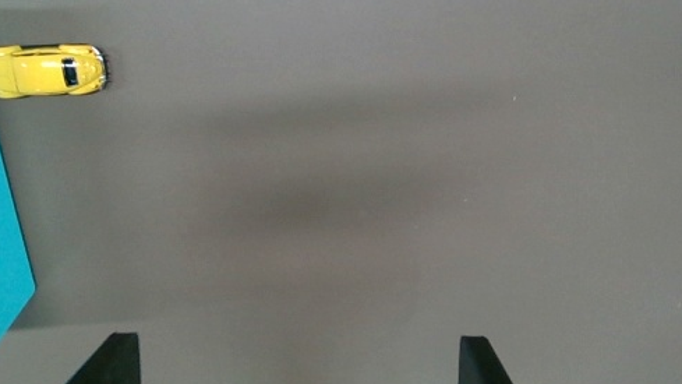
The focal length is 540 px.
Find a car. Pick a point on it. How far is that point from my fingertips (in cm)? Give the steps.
Where the fingertips would meet: pixel (302, 344), depth ≈ 16.4 cm
Car: pixel (46, 71), depth ≈ 49.0 cm
Forward = object depth − fingertip depth = 49.0 − 16.4 = 32.6 cm
Right of the fingertips ≈ -25.4 cm
Down from the fingertips ≈ -12.4 cm
Straight-line distance = √(forward² + right² + down²) = √(32.6² + (-25.4)² + (-12.4)²) = 43.1 cm
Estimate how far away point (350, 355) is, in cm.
61.3
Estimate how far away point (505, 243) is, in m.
0.573
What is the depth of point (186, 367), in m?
0.617
